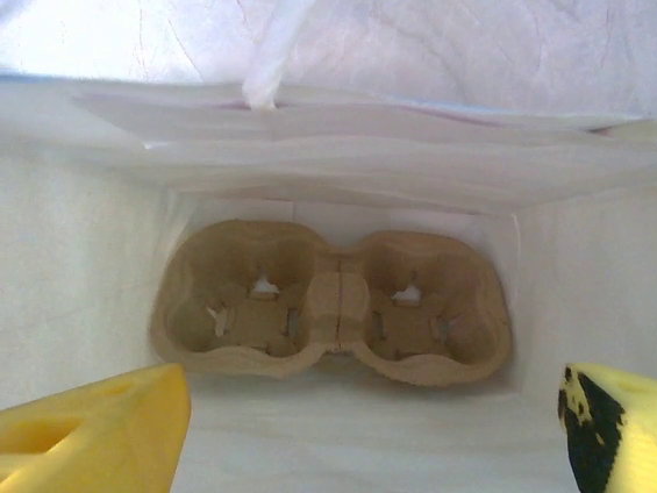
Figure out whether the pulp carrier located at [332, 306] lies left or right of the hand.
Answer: Left!
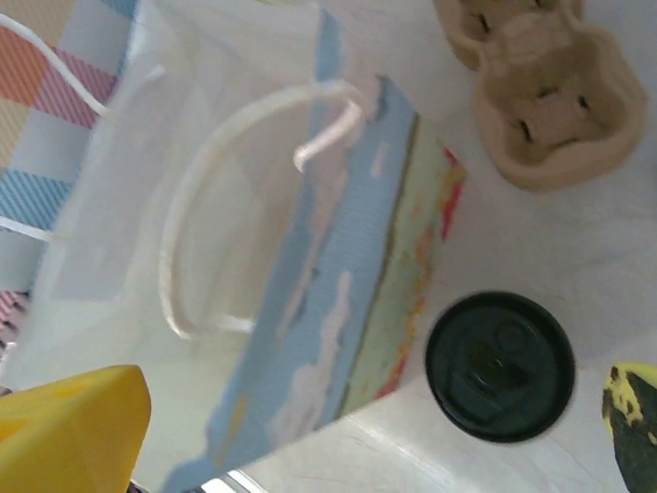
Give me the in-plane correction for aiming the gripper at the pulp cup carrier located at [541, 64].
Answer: Needs 5.0 inches to the right and 1.0 inches up to point at the pulp cup carrier located at [541, 64].
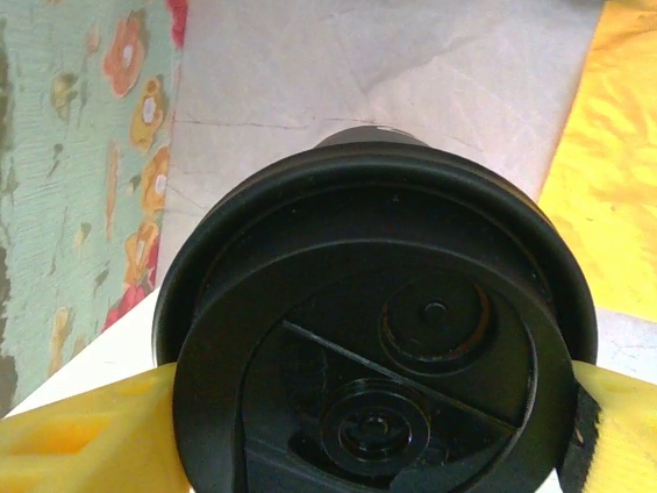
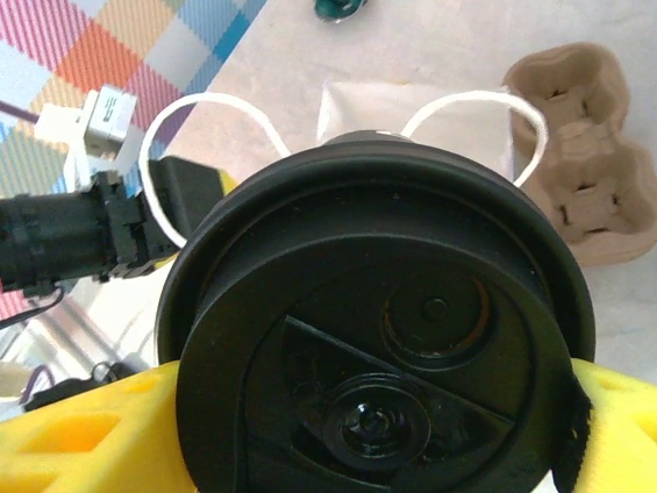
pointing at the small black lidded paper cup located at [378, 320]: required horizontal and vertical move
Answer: Translate 0.0 inches to the right and 0.9 inches up.
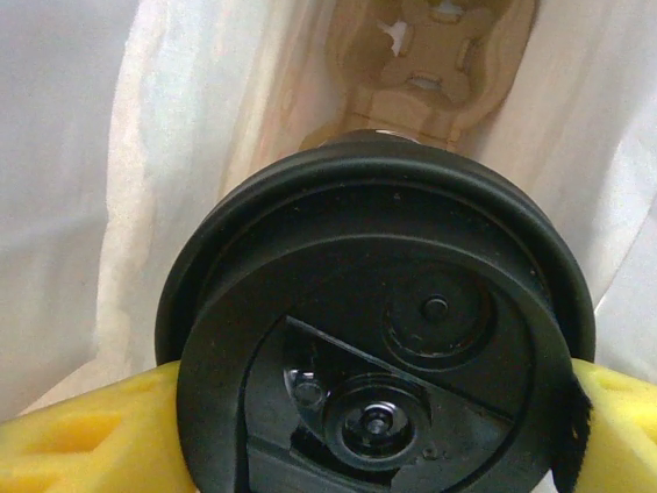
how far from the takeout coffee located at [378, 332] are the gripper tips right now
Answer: I estimate 0.8 inches.
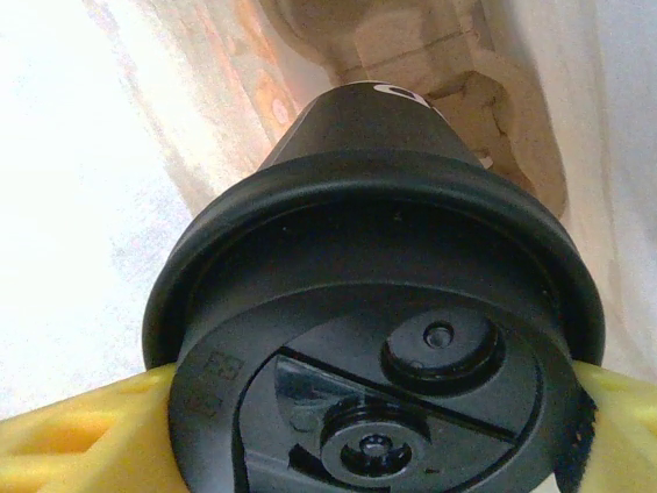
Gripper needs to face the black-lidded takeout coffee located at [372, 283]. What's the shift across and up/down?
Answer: Shift it 0.0 inches to the left and 1.4 inches up.
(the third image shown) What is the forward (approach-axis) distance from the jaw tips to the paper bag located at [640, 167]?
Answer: Looks like 6.4 inches.
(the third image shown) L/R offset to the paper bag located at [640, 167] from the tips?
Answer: It comes to 5.7 inches to the right.
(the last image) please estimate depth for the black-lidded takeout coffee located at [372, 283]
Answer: The camera is 2.4 inches from the black-lidded takeout coffee located at [372, 283].
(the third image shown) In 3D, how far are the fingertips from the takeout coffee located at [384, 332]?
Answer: Distance is 0.8 inches.
